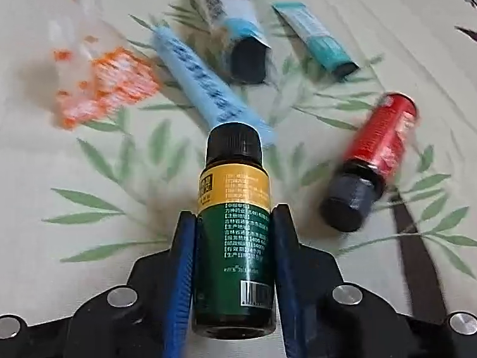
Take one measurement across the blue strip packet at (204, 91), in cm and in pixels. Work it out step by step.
Physical size ≈ 2.0 cm
Opposite edges: (191, 105), (220, 77)
Size in the image = √((220 - 191)² + (105 - 77)²) = 40 px
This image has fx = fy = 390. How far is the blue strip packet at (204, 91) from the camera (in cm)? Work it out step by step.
Distance from the camera = focal length · physical size / size in the image = 390 · 2.0 / 40 = 19.5 cm
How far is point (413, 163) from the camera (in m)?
0.173
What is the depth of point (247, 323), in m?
0.091
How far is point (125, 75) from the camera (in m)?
0.191
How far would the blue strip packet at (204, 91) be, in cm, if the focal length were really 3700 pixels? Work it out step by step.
Distance from the camera = focal length · physical size / size in the image = 3700 · 2.0 / 40 = 185.0 cm
